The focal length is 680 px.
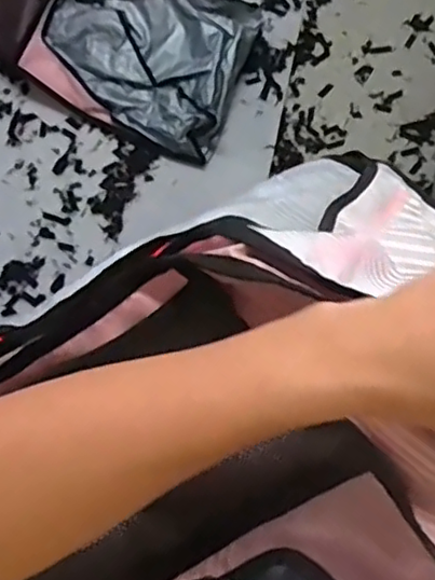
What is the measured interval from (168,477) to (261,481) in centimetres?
10.1

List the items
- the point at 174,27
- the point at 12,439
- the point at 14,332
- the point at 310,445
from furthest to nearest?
the point at 174,27, the point at 14,332, the point at 310,445, the point at 12,439

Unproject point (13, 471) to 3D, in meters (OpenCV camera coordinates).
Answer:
(-0.089, 0.080, 0.325)

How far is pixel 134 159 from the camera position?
1242mm

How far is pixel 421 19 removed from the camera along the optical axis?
4.170ft

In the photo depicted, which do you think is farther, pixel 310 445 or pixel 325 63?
pixel 325 63

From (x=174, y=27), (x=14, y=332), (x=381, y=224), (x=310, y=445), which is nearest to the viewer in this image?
(x=310, y=445)

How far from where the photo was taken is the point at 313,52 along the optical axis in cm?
127.6

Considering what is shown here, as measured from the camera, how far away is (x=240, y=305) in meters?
0.412

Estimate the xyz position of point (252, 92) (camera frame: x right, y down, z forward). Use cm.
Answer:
(6.5, -37.2, 124.8)

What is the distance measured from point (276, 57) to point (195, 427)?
3.530ft

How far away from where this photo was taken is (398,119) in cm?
123.8

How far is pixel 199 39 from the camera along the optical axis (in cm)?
121.4

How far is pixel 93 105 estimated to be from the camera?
4.129 ft

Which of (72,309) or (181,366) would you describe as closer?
(181,366)

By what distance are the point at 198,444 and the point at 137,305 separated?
130 mm

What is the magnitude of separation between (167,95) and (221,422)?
0.989 metres

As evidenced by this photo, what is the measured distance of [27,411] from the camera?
0.333 m

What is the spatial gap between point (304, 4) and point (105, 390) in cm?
117.0

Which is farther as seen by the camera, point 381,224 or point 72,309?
point 381,224

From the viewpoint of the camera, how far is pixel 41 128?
1266 millimetres

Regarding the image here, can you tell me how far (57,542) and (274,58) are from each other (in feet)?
3.596

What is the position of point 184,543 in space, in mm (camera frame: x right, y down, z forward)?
(-19, 154, 441)
